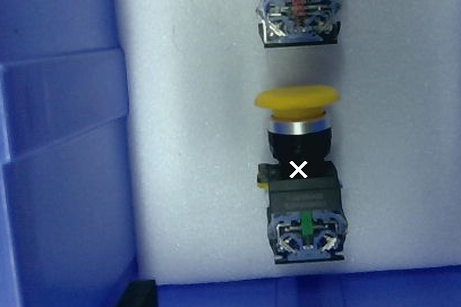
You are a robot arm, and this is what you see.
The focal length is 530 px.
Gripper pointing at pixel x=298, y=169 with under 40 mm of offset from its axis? Yes
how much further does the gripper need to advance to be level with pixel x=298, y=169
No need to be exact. 79 mm
